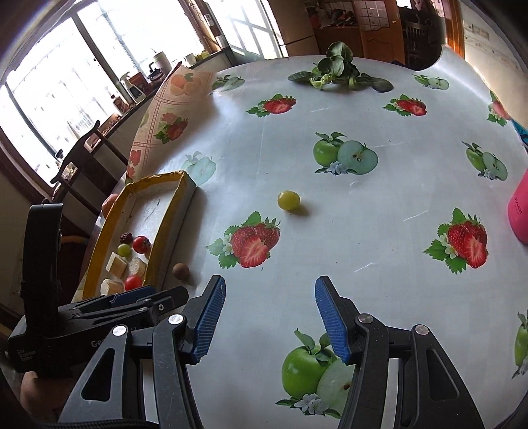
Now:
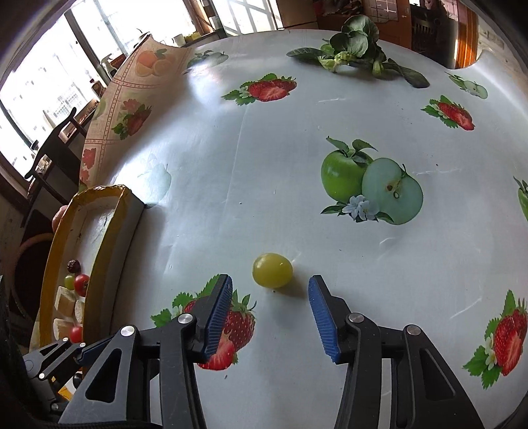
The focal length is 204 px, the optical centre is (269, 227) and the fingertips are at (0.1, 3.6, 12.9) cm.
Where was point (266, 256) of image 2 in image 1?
[284, 191]
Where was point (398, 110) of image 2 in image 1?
[365, 110]
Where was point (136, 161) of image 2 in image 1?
[181, 158]
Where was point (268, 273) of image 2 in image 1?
[286, 200]
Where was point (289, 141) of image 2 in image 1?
[294, 137]
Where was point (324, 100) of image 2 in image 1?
[315, 110]
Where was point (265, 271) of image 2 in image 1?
[284, 199]
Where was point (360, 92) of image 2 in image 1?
[339, 102]
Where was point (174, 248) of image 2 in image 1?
[224, 203]
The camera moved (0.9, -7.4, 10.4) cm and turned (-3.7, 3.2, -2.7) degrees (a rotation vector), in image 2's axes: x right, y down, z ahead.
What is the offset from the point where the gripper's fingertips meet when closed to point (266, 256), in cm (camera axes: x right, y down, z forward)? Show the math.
In image 1: (284, 191)
Lens distortion: small
With the camera's turn undone = (284, 191) rotated by (3.7, -3.2, 2.7) degrees = (275, 178)
Disparity in y = 178 - 256 = -78 px
Pixels from centre = 178 - 227 = -49 px
Depth = (focal length * move down - pixels from centre * move ahead) / disparity = (204 * (-7.4) - (-49) * 10.4) / (-78) = (-1509.6 - (-509.6)) / (-78) = -1000 / (-78) = 12.8 cm
Right of the camera = (x - centre x) * depth / focal length = (266 - 269) * 12.8 / 204 = -0.2 cm
Down from the camera = (y - centre y) * depth / focal length = (256 - 227) * 12.8 / 204 = 1.8 cm
Offset = (right, down, depth) - fingertips = (-0.2, 1.8, 12.8) - (0.1, 3.6, 12.9) = (-0.3, -1.8, -0.1) cm
Is that point where the fingertips would close? maybe
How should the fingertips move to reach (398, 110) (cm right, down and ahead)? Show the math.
In image 1: (365, 110)
Lens distortion: too large to triangulate
Estimated depth ~ 16.8 cm
Right of the camera ~ 14.7 cm
Down from the camera ~ -13.3 cm
Offset = (right, down, depth) - fingertips = (14.7, -13.3, 16.8) - (0.1, 3.6, 12.9) = (14.6, -16.9, 3.9) cm
Is that point where the fingertips would close? no
